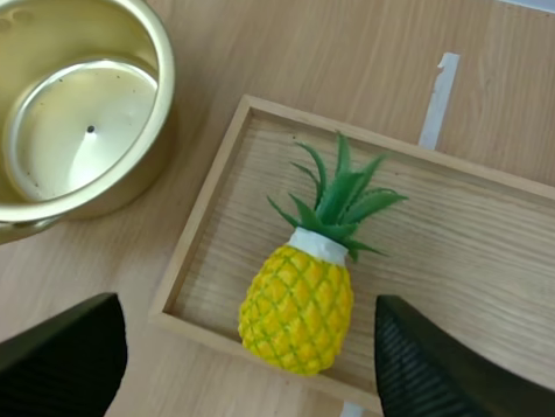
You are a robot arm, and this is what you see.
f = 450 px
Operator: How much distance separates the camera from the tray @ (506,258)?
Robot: 277 millimeters
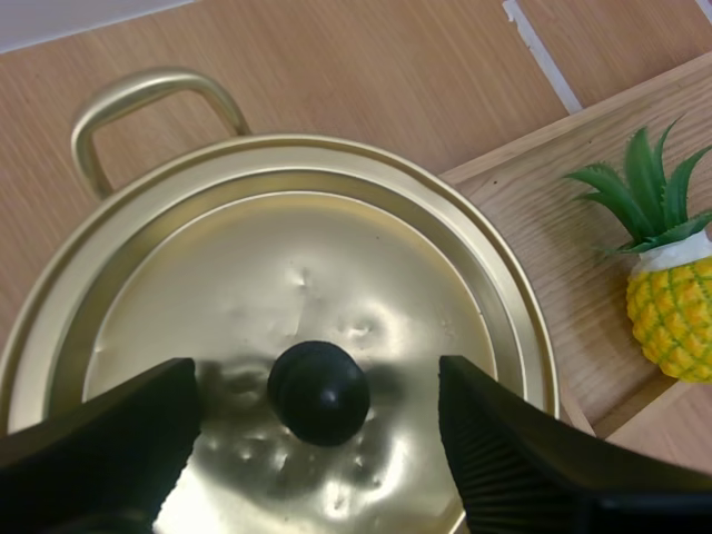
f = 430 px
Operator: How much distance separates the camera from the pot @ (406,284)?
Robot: 152 millimeters
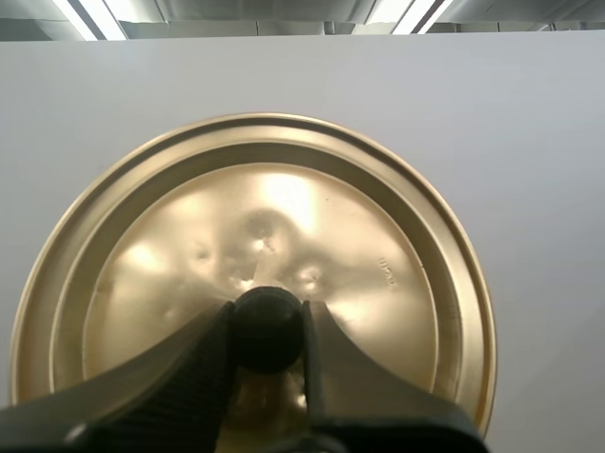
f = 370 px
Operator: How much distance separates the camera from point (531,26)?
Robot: 2777 millimeters
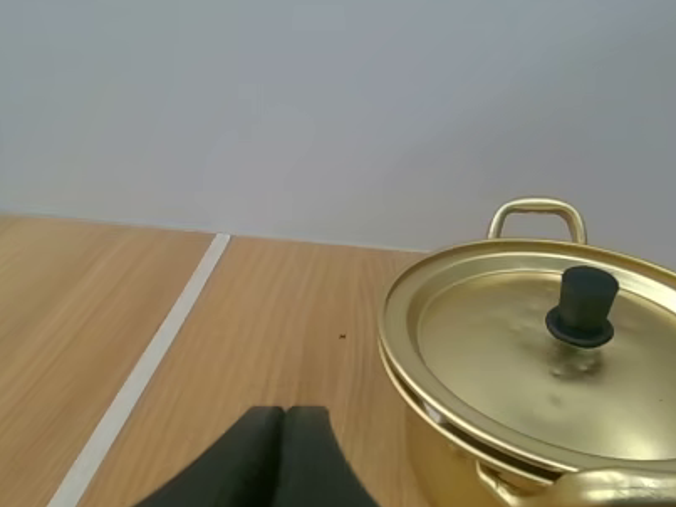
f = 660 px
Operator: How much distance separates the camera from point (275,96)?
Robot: 448 millimeters
